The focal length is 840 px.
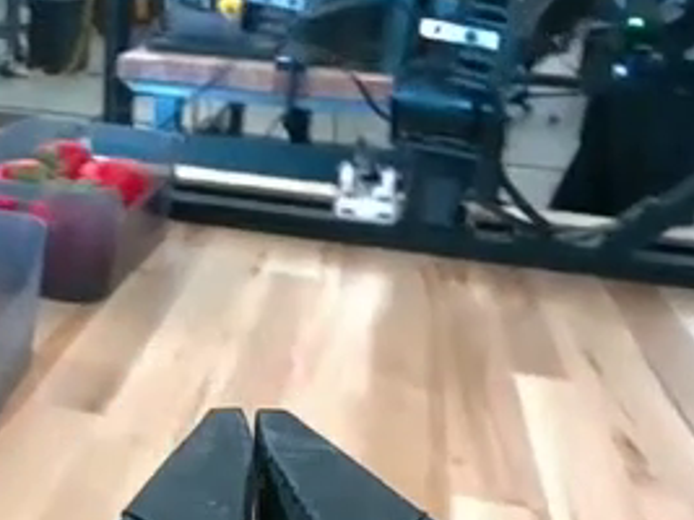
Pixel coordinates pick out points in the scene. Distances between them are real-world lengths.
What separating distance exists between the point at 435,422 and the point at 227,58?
1.448 m

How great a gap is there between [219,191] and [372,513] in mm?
724

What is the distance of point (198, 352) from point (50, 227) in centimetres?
13.3

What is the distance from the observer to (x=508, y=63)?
519mm

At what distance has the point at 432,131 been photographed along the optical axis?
0.706m

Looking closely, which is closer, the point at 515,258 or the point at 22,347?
the point at 22,347

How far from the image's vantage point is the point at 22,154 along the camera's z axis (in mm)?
679

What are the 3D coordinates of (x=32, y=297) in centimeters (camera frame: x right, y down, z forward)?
(-17.6, 2.1, 45.0)

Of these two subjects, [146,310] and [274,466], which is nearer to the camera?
[274,466]

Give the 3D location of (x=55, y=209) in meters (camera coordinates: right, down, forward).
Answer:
(-0.190, -0.034, 0.530)

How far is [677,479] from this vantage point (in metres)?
0.456

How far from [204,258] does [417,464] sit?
0.290 meters

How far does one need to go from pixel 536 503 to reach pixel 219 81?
1483 mm

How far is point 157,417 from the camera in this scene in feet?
1.415

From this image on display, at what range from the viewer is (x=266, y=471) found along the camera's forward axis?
3.42 inches

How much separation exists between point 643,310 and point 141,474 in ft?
1.410

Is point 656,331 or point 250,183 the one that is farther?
point 250,183

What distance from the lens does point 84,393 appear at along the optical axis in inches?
17.42

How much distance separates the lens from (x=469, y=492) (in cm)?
41.4

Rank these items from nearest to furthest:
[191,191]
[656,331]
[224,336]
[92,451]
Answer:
[92,451], [224,336], [656,331], [191,191]

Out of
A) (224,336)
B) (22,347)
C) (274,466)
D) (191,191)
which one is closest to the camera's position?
(274,466)

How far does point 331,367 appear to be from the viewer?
1.686 feet

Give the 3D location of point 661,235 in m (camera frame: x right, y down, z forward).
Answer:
(0.258, -0.019, 0.776)
